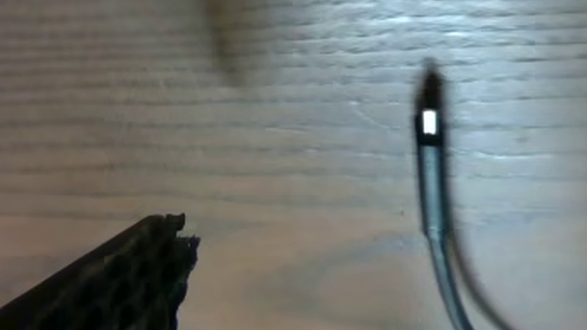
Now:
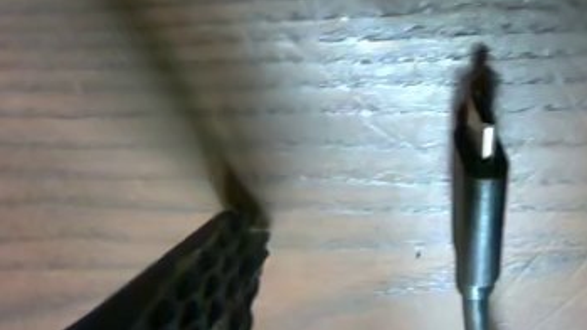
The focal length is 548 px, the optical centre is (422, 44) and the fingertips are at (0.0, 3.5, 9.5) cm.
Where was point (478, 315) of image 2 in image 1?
[440, 256]
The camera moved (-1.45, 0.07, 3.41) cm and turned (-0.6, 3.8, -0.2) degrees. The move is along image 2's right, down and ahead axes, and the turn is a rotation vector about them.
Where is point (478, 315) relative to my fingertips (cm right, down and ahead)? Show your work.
Same point in image 1: (440, 256)
Lens distortion: small
Without the rotation = (440, 256) rotated by (0.6, -3.8, 0.2) degrees = (403, 249)
Shift in x = 403 - 478 = -75 px
Pixels from centre = 403 - 422 = -19 px
Depth = (focal length · move right - pixels from centre · move ahead) / shift = (548 · (-1.45) - (-19) · 3.41) / (-75) = (-794.6 - (-64.79)) / (-75) = -729.81 / (-75) = 9.7 cm
Right of the camera = (x - centre x) · depth / focal length = (478 - 422) · 9.7 / 548 = 1.0 cm
Down from the camera = (y - centre y) · depth / focal length = (315 - 44) · 9.7 / 548 = 4.8 cm
From the fingertips = (right, down, depth) - fingertips = (1.0, 4.8, 9.7) - (0.0, 3.5, 9.5) = (1.0, 1.3, 0.2) cm
Between the fingers? maybe
